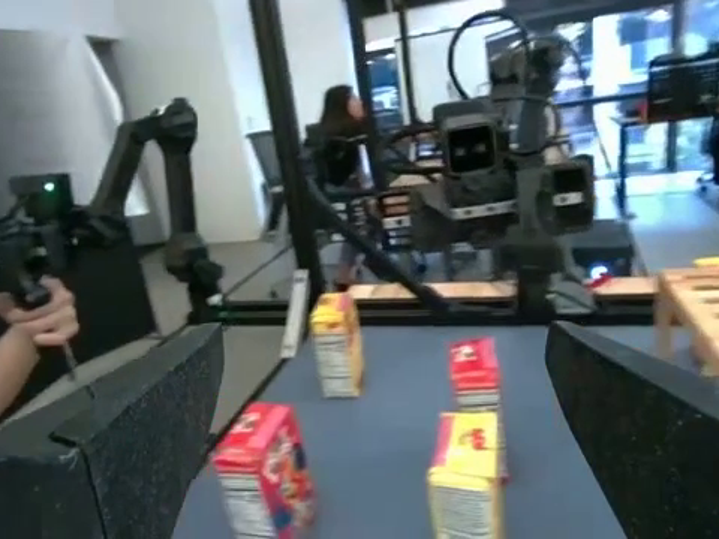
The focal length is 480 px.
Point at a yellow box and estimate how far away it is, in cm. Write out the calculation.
Location: (465, 469)
Opposite edges: (429, 475), (501, 475)
Size in pixels = 501 - 429 = 72 px
True size ~ 4.6 cm
Distance from the camera = focal length * true size / size in pixels = 480 * 4.6 / 72 = 30.7 cm
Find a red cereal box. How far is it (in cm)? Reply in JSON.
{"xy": [475, 367], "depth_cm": 41.9}
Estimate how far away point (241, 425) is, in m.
0.38
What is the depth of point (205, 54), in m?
3.60
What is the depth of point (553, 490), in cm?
41.6
